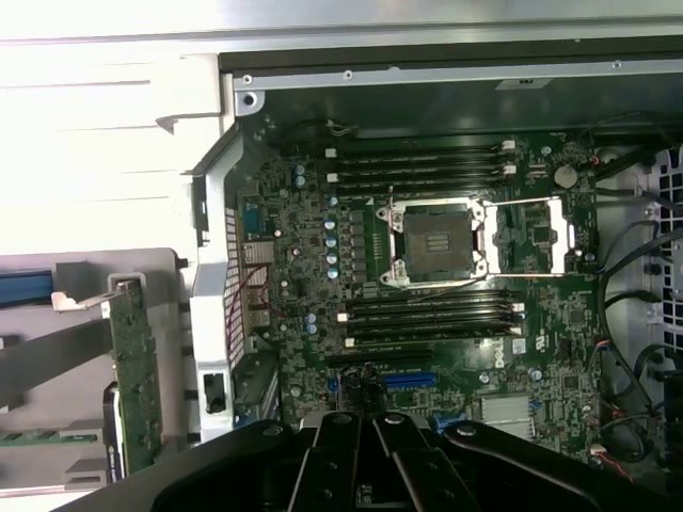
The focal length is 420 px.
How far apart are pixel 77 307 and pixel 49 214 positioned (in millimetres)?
172

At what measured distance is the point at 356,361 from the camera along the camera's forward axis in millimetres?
361

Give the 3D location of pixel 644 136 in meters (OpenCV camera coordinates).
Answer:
(0.271, -0.111, 0.370)

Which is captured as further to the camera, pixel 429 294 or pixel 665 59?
pixel 429 294

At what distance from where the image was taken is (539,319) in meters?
0.367

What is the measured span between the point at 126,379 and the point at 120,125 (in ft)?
0.722

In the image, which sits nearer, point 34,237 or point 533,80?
point 533,80

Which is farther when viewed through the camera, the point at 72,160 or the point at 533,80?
the point at 72,160

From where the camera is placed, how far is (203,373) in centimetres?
21.0

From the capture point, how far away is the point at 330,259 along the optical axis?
0.352 m

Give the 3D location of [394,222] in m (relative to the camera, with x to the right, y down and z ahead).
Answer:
(0.045, -0.033, 0.356)

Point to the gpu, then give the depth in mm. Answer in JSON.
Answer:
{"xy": [134, 373], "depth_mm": 315}

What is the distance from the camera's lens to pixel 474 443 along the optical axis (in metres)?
0.097

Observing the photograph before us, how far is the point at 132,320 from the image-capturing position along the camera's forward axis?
0.315 metres

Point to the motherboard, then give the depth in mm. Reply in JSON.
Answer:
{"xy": [311, 268], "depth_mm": 359}

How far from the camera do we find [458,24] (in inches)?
14.94

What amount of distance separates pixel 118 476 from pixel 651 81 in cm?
42.4

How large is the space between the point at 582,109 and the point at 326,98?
7.78 inches

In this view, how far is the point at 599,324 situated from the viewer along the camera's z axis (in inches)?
14.54
